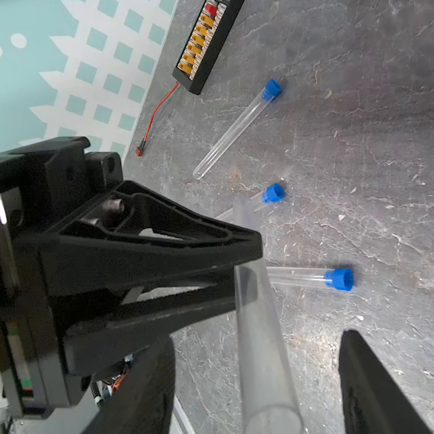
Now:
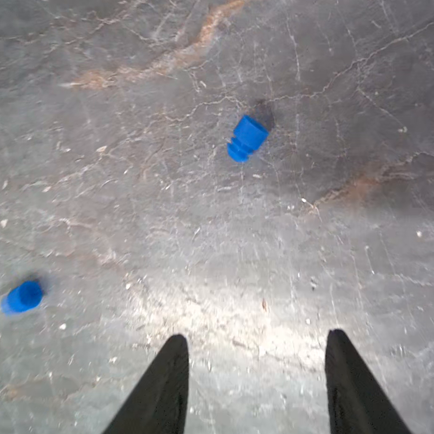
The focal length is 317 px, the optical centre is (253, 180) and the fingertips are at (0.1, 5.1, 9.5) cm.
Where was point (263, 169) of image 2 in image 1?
out of view
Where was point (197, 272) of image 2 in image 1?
out of view
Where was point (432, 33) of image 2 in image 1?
out of view
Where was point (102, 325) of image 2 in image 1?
[399, 337]
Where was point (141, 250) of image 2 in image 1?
out of view
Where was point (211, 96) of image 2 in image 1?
out of view
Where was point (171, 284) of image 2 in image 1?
out of view
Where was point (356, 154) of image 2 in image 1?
out of view
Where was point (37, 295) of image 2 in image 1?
[350, 283]
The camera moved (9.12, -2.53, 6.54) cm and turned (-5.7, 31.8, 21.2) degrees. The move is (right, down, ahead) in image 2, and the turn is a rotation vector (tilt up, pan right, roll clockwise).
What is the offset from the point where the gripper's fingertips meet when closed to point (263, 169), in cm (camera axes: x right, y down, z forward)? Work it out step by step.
Same point in image 1: out of view, so can't triangulate
Estimated depth ≈ 17.3 cm
Right of the camera = (x − centre x) × depth ÷ focal length = (263 − 253) × 17.3 ÷ 317 = 0.5 cm
Down from the camera = (y − centre y) × depth ÷ focal length = (169 − 180) × 17.3 ÷ 317 = -0.6 cm
Offset = (right, down, depth) − fingertips = (0.5, -0.6, 17.3) − (0.1, 5.1, 9.5) = (0.4, -5.7, 7.8) cm
Would the fingertips close on that exact spot? no
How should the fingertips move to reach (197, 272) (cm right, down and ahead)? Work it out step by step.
Same point in image 1: out of view, so can't triangulate
Estimated depth ≈ 18.5 cm
Right of the camera ≈ -3.2 cm
Down from the camera ≈ 5.0 cm
Offset = (right, down, depth) − fingertips = (-3.2, 5.0, 18.5) − (0.1, 5.1, 9.5) = (-3.3, -0.1, 9.0) cm
Would the fingertips close on that exact spot? no
